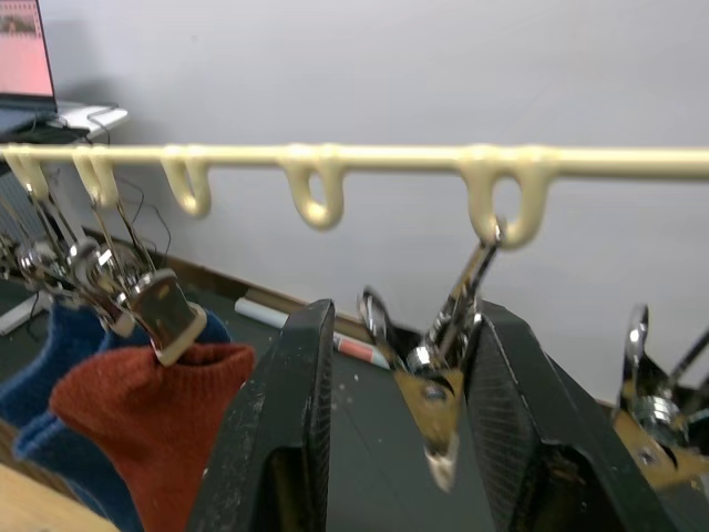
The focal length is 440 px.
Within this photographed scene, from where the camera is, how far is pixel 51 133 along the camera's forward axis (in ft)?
2.93

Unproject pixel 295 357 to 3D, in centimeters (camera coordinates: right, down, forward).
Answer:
(-1.0, 1.6, 7.3)

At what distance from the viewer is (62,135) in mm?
885

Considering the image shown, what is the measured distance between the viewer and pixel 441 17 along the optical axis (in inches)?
27.97

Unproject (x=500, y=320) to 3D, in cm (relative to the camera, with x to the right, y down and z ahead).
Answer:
(2.8, 1.1, 8.4)

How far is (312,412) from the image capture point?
0.214 ft

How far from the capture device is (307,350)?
7.4 cm

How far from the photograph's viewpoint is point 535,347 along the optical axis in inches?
3.01

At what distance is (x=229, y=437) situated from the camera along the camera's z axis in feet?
0.20

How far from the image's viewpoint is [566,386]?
6.9cm

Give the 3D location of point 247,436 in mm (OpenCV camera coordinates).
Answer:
(-15, 25, 62)

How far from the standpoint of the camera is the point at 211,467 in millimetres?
59
